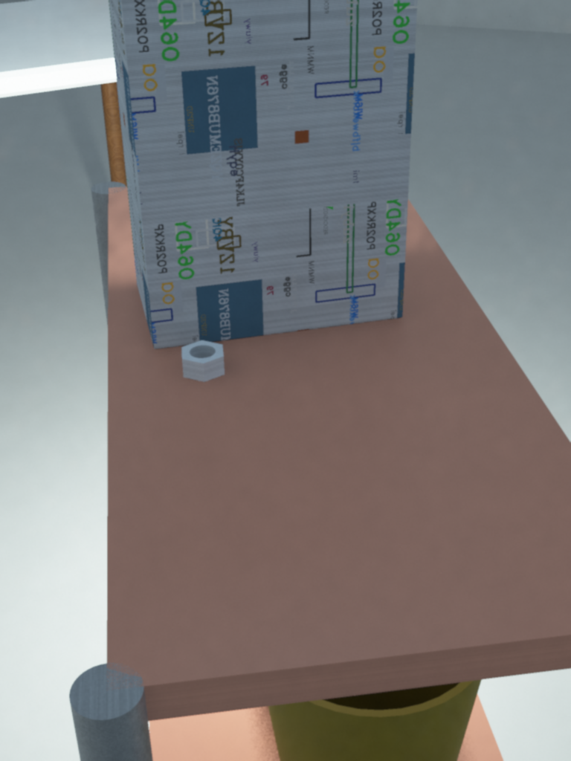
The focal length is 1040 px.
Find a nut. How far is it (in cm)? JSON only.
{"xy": [203, 360], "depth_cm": 39.9}
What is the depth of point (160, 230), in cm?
39.9
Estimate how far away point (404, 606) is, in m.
0.296
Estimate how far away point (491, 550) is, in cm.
31.6
